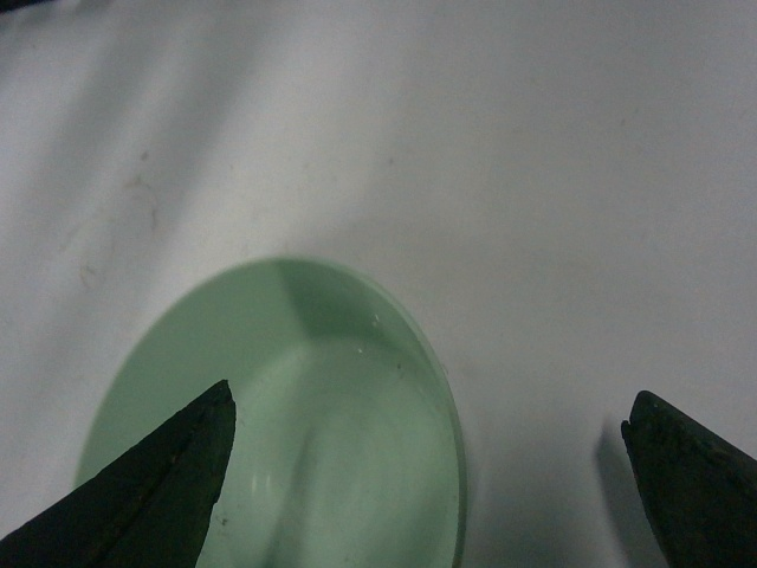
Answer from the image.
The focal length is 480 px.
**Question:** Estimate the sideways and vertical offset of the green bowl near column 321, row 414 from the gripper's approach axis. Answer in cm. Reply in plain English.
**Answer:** To center the green bowl near column 321, row 414 on the tool axis, the gripper moves 3.2 cm to the left and 4.8 cm down.

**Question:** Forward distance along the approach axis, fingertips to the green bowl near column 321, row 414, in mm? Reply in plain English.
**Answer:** Measured along the approach axis, the fingertips are short of the green bowl near column 321, row 414 by 45 mm.

